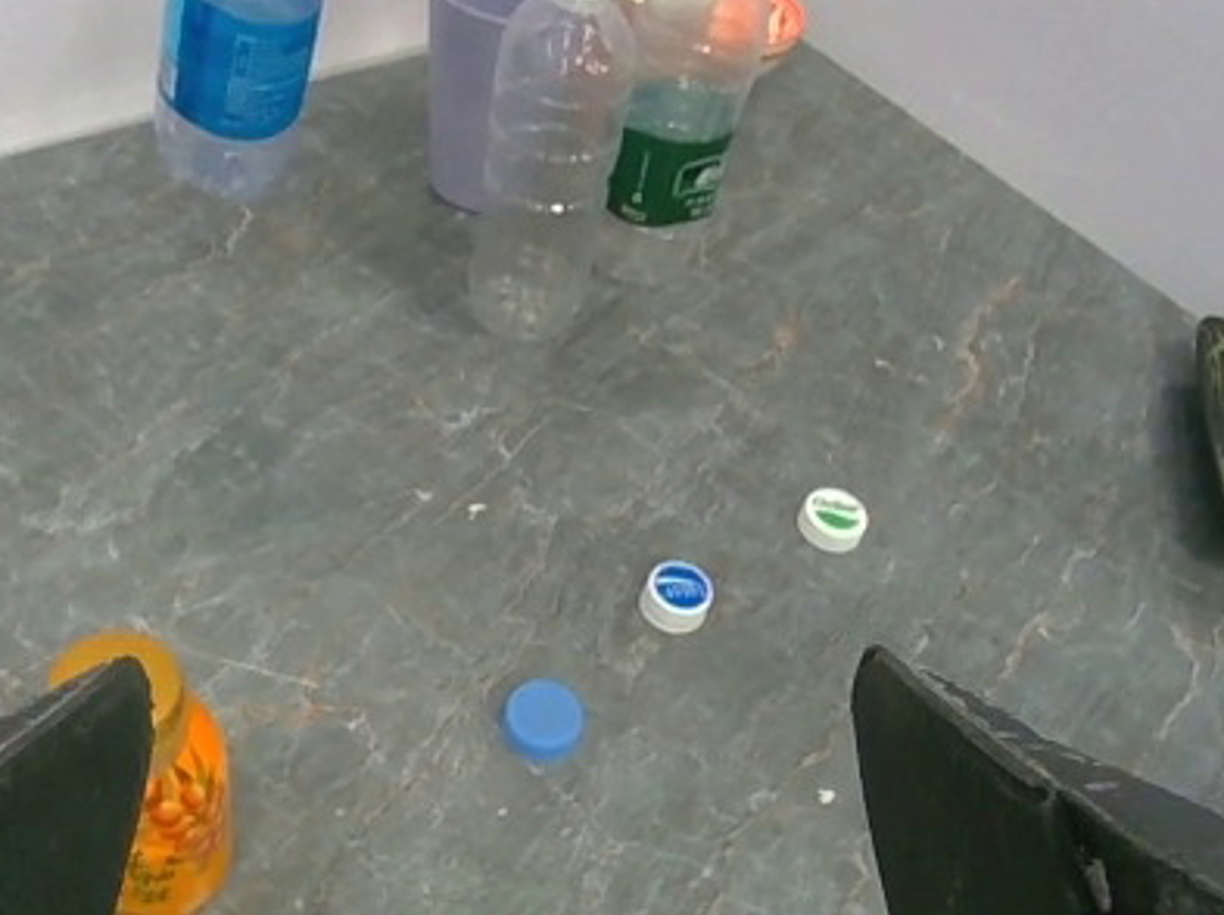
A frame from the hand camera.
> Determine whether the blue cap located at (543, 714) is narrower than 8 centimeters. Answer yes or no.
Yes
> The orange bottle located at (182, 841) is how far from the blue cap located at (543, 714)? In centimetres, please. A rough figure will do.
16 centimeters
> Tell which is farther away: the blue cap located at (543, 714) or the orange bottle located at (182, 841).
The blue cap
